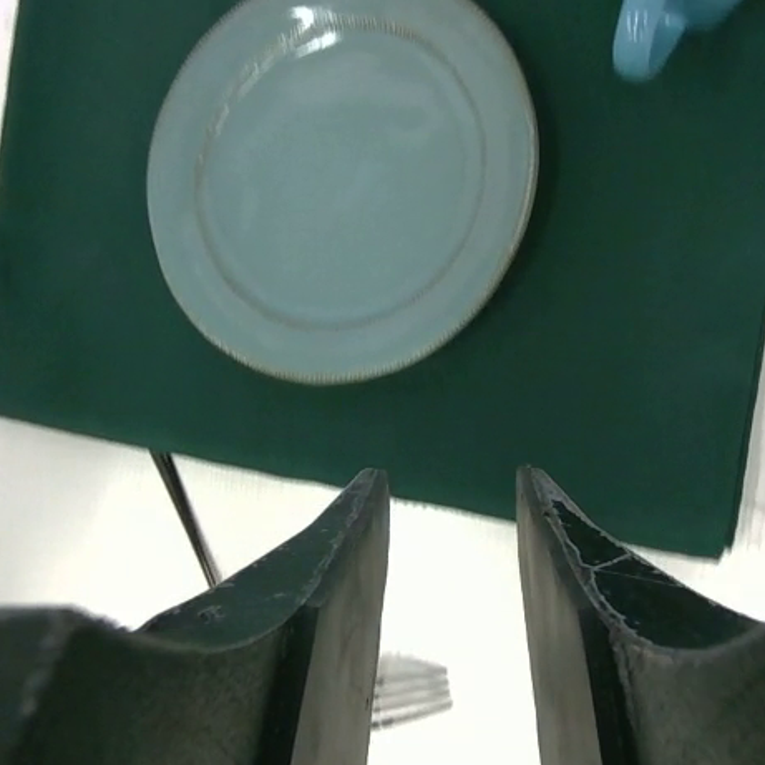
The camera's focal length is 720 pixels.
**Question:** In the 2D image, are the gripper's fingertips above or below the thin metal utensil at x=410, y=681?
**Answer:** Above.

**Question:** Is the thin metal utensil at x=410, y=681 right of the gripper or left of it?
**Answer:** Left.

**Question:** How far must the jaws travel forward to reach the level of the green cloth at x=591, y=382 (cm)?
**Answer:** 15 cm.

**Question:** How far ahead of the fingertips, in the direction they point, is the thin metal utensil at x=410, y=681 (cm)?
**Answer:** 4 cm.

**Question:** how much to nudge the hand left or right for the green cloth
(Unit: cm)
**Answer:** Right by 7 cm.

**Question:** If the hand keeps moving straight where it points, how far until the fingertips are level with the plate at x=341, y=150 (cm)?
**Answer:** 27 cm.

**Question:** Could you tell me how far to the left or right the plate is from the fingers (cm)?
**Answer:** Left by 6 cm.

